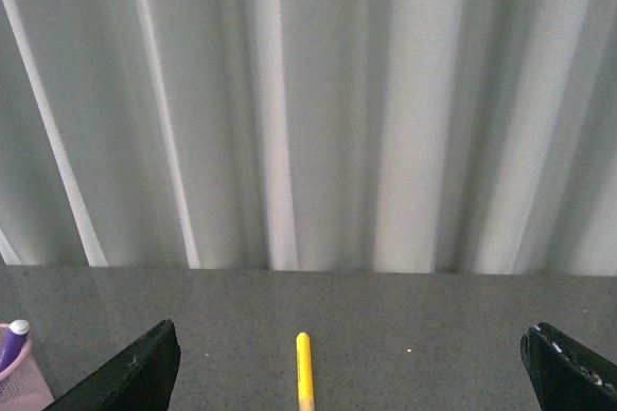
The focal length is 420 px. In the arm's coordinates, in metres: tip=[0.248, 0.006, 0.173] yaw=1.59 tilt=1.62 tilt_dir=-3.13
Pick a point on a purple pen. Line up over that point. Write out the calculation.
Purple pen: pixel (16, 336)
Spot straight below the gripper: below the picture
Gap right in the picture ≈ -0.270 m
Gap up in the picture ≈ 0.209 m
Picture right, in the arm's axes = (cos(yaw), sin(yaw)) = (cos(1.59), sin(1.59)) = (-0.019, 1.000)
Picture up, in the arm's axes = (-sin(yaw), cos(yaw)) = (-1.000, -0.019)
Move = gap right * picture right + gap up * picture up = -0.270 * (-0.019, 1.000) + 0.209 * (-1.000, -0.019) = (-0.204, -0.274) m
Goal = tip + move = (0.248, 0.006) + (-0.204, -0.274) = (0.044, -0.268) m
Length of the move = sqrt((-0.204)^2 + (-0.274)^2) = 0.342 m
Already lined up (within 0.02 m)? 0.342 >= 0.02, so no
